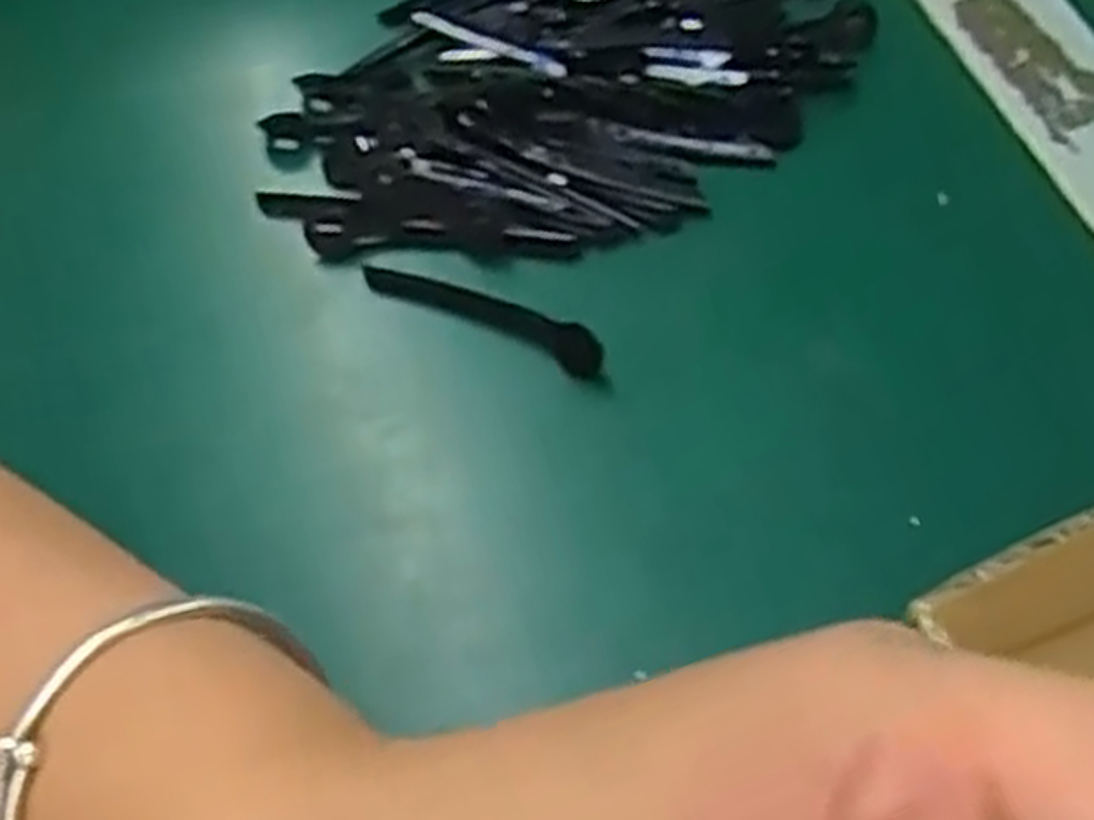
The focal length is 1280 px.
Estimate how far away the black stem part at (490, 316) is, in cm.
33.1
